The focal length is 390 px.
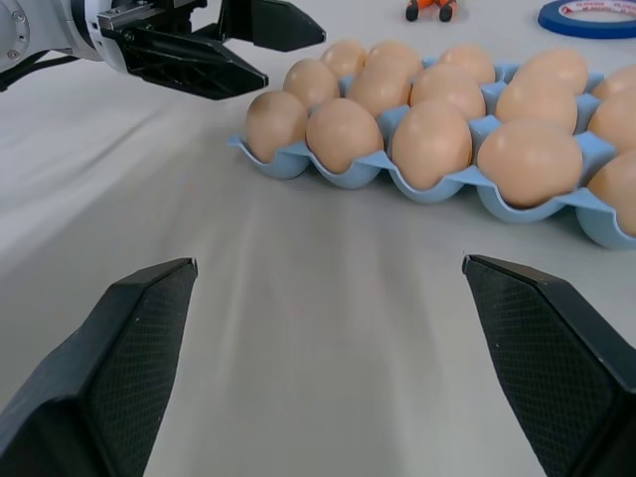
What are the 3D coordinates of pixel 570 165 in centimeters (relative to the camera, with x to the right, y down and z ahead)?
(12.6, -3.6, 18.9)

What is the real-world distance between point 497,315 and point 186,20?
0.832ft

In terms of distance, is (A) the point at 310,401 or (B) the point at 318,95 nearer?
(A) the point at 310,401

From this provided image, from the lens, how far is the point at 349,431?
0.462 ft

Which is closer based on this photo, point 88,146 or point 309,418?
point 309,418

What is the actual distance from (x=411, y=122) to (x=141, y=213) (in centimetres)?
18.1

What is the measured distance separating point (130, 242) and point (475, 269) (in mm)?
207

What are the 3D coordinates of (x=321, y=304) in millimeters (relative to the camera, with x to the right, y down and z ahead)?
(4, 31, 186)

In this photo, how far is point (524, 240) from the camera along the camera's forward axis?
199mm

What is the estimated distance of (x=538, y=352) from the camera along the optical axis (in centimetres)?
7.2

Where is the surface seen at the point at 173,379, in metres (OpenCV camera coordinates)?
(-0.031, 0.031, 0.087)

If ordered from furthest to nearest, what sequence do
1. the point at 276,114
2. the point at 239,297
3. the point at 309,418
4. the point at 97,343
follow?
the point at 276,114 > the point at 239,297 > the point at 309,418 > the point at 97,343

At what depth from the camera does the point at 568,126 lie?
0.222 metres

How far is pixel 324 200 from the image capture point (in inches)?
9.61

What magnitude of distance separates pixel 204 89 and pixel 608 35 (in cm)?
39.8

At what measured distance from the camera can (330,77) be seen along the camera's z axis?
0.278m

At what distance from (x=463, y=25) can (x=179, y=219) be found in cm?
40.3

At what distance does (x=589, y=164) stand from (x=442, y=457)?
168mm

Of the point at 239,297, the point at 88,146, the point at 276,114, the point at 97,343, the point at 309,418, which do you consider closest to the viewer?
the point at 97,343

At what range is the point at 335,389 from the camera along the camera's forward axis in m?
0.154

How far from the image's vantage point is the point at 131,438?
0.215 feet

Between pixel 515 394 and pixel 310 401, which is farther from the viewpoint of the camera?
pixel 310 401

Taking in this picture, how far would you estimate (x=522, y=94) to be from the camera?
0.231 meters
